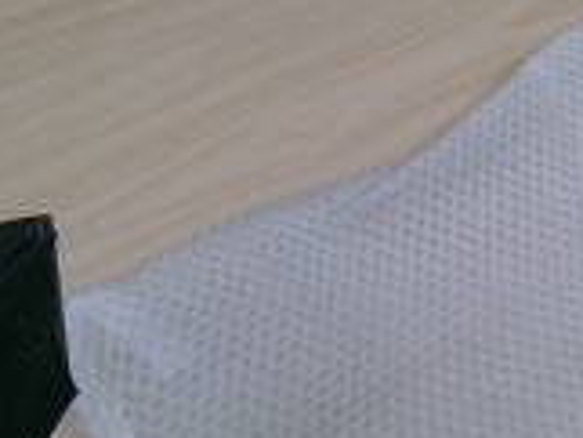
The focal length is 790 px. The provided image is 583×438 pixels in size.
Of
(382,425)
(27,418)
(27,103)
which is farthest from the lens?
(27,103)

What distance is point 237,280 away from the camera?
22.0cm

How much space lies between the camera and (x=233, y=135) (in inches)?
9.55

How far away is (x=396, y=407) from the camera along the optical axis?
0.200 metres

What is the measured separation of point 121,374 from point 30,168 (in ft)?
0.237

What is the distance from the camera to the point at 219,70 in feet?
0.835

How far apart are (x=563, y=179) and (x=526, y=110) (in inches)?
1.03

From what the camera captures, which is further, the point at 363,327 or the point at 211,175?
the point at 211,175

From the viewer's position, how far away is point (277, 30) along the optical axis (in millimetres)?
261

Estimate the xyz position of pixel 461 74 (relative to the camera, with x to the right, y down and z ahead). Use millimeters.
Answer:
(55, -46, 249)

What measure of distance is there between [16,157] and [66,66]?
1.39 inches

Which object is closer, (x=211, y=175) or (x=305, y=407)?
(x=305, y=407)

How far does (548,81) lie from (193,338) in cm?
13.6

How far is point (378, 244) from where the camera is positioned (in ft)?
0.730

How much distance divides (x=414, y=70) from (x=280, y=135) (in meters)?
0.049

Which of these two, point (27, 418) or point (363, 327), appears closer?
point (27, 418)

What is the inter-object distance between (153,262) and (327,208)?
2.03 inches

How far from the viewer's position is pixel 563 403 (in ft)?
0.650

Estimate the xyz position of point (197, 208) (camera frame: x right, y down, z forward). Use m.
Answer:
(-0.027, -0.003, 0.231)

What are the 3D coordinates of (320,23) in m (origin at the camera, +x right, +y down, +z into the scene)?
(0.010, -0.064, 0.262)

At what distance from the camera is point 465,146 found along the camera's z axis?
237 mm

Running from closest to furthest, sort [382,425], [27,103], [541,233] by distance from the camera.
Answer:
1. [382,425]
2. [541,233]
3. [27,103]

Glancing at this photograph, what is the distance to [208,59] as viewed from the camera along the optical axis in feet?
0.843
